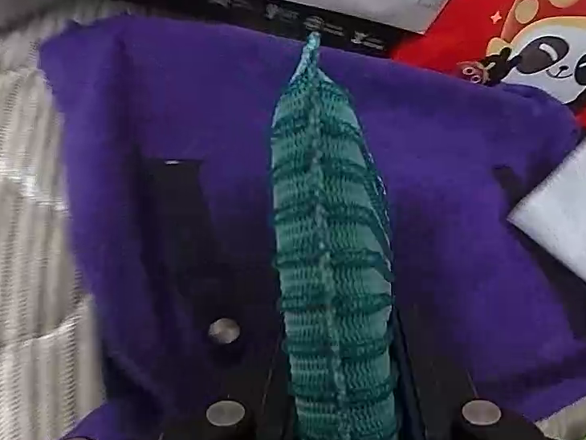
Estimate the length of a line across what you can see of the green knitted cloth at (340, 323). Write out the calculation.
Actual size ≈ 1.7 cm
Edges: (284, 329), (392, 319)
Apparent size = √((392 − 284)² + (329 − 319)²) = 108 px
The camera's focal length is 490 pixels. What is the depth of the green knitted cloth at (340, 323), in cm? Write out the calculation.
Depth = focal length × actual size / apparent size = 490 × 1.7 / 108 = 7.7 cm
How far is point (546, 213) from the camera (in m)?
0.256
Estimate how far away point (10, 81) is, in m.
0.201
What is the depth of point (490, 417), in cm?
7.3
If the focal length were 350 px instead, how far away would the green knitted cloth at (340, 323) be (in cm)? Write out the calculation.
Depth = focal length × actual size / apparent size = 350 × 1.7 / 108 = 5.5 cm
